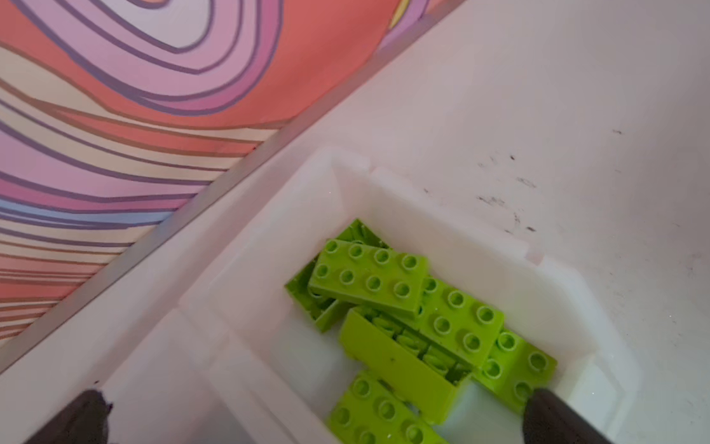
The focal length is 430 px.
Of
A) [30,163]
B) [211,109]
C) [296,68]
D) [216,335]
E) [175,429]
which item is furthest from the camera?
[296,68]

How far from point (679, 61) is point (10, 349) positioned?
56.2 centimetres

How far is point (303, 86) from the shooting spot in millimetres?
396

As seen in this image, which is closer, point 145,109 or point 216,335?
point 216,335

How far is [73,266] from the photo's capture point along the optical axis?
1.115 feet

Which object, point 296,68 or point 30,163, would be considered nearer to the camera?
point 30,163

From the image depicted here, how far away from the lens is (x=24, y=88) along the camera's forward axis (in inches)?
9.83

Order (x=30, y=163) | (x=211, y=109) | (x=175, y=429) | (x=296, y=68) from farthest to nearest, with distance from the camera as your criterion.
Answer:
1. (x=296, y=68)
2. (x=211, y=109)
3. (x=30, y=163)
4. (x=175, y=429)

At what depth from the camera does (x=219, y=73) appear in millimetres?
332

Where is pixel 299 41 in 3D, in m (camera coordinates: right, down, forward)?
(-0.050, -0.151, 0.364)

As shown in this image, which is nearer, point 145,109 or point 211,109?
point 145,109

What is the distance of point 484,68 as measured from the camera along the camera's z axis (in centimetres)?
37.1

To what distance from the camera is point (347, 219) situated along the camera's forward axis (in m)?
0.29

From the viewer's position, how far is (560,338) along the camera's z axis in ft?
0.74

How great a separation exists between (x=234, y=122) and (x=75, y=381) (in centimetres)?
21.9

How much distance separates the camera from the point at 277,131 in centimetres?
40.0

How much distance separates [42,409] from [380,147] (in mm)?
299

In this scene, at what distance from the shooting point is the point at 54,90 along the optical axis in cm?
26.2

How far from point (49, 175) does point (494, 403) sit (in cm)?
32.0

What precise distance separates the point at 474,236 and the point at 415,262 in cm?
4.9

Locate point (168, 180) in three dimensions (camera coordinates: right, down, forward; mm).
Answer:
(-162, -34, 356)

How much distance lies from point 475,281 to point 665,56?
0.25m

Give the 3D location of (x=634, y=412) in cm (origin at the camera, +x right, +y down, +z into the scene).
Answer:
(13.6, 8.6, 23.6)
